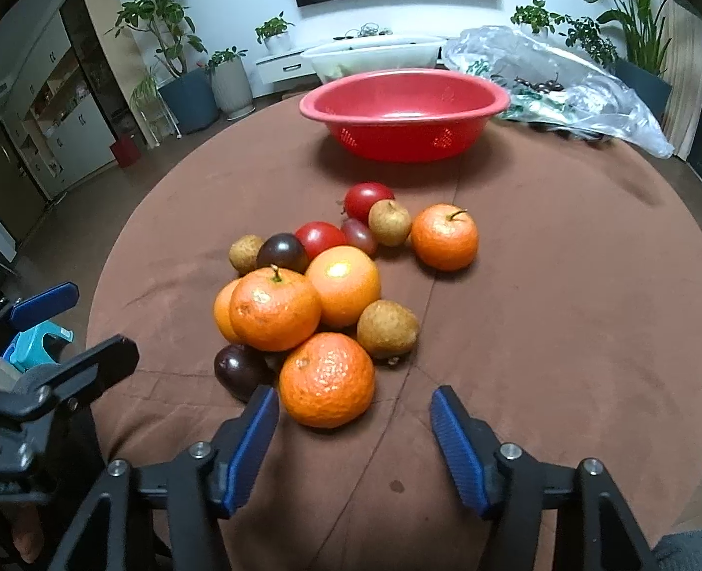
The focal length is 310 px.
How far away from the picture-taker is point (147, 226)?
28.3cm

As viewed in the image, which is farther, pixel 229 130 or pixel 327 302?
pixel 229 130

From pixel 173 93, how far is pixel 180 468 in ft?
8.901

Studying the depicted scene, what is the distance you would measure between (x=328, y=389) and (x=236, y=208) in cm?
20.6

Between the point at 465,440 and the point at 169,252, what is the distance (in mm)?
265

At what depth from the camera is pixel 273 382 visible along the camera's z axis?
0.140 metres

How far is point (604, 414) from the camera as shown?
0.320 feet

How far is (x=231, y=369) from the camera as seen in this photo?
0.417ft

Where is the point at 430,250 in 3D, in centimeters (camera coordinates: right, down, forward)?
(4.1, -1.8, 15.3)

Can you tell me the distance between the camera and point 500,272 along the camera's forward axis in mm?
161

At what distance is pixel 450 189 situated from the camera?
0.710ft

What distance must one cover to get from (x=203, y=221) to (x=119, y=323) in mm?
119

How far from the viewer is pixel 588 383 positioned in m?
0.110

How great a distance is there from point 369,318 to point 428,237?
5.6 centimetres

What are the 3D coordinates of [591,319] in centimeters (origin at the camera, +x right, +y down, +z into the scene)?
(13.4, 1.6, 13.0)

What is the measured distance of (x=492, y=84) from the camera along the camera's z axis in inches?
9.05

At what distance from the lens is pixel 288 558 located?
0.086m

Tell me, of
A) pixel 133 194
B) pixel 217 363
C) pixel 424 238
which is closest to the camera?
pixel 217 363

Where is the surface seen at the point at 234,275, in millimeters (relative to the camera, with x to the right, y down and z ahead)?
(-79, -8, 197)

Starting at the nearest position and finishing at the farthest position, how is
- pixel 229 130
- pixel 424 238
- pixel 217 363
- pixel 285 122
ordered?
pixel 217 363 → pixel 424 238 → pixel 285 122 → pixel 229 130

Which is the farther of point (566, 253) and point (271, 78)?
point (271, 78)

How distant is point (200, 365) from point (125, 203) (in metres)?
2.165

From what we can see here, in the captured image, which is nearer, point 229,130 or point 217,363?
point 217,363
